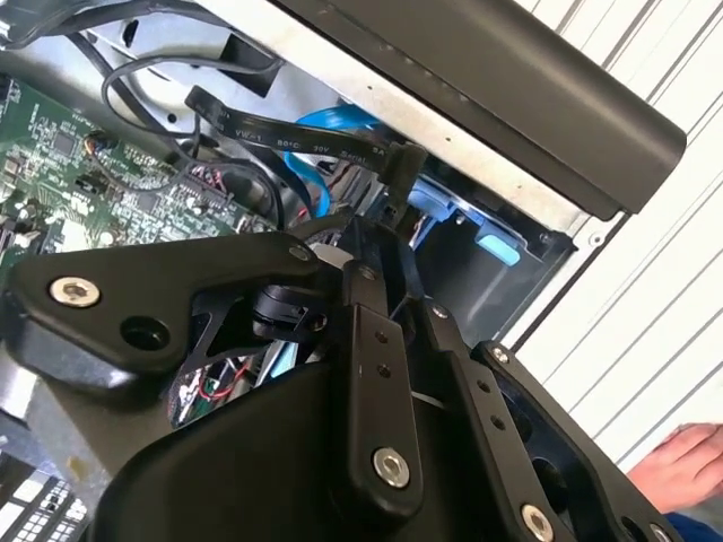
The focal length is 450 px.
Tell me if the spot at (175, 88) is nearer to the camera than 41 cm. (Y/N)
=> Y.
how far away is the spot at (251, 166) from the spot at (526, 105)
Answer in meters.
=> Around 0.193 m.
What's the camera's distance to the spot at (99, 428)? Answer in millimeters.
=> Around 64 mm.
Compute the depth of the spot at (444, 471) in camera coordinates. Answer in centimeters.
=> Around 7.7 cm.
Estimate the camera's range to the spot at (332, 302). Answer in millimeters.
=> Around 112 mm.
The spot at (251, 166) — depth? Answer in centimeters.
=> Around 28.4 cm.
